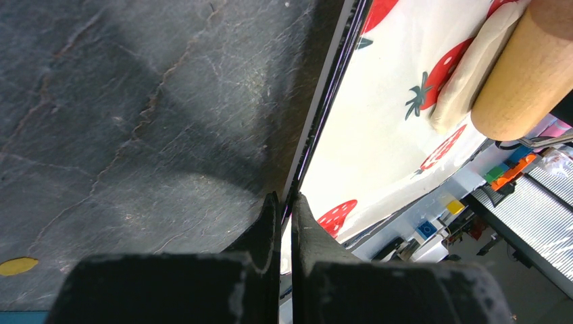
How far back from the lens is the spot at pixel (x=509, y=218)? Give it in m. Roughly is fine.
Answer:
Maybe 3.47 m.
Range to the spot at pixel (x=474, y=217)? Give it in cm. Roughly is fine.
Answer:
It's roughly 381 cm from the lens.
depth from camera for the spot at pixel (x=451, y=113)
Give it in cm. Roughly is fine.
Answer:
Roughly 20 cm.
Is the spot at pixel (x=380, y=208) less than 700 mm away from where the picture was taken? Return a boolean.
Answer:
True
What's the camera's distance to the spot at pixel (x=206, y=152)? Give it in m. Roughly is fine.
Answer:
It's 0.10 m away.
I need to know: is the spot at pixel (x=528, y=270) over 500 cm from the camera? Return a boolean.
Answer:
False
